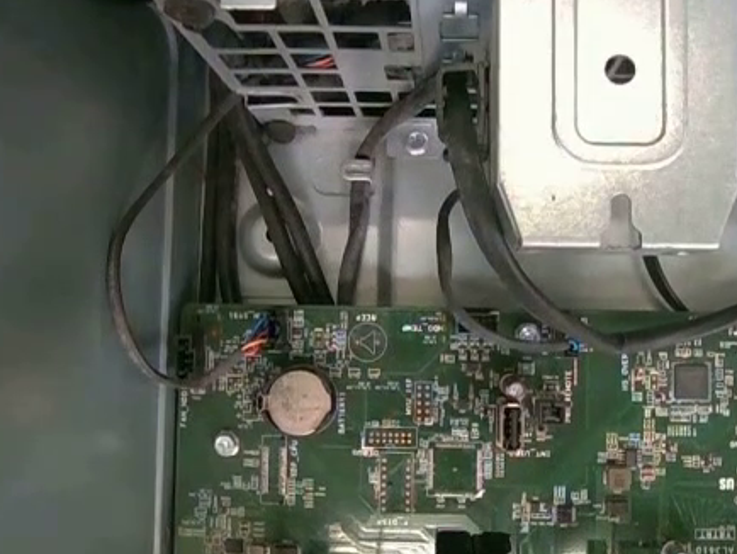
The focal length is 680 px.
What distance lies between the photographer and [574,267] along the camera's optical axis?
0.22 m

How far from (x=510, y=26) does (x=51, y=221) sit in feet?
0.35

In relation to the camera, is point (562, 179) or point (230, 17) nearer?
point (562, 179)

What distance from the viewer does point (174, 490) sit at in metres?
0.22

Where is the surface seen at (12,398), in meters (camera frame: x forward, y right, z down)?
(0.142, -0.072, 0.025)

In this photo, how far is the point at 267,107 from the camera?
219 mm

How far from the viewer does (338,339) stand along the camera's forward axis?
21.5 cm

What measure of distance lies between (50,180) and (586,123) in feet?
0.38

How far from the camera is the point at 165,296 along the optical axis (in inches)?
8.42

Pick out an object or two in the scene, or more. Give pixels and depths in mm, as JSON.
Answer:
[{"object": "green board", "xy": [455, 461], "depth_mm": 208}, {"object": "round silver coin battery", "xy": [299, 400], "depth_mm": 209}, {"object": "perforated silvery metal cage", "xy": [615, 72], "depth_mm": 132}, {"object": "grey case wall", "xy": [12, 308], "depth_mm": 142}]

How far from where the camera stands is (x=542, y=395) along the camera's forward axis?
20.6 cm

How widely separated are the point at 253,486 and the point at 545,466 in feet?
0.30

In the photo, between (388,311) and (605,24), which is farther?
(388,311)

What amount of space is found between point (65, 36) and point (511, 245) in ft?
0.37

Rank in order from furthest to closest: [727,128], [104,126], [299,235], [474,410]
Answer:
[299,235] > [474,410] > [104,126] > [727,128]

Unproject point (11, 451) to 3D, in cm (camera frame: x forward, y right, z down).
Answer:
(14.2, -7.2, 3.5)

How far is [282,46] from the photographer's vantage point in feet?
0.57

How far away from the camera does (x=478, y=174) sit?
142mm
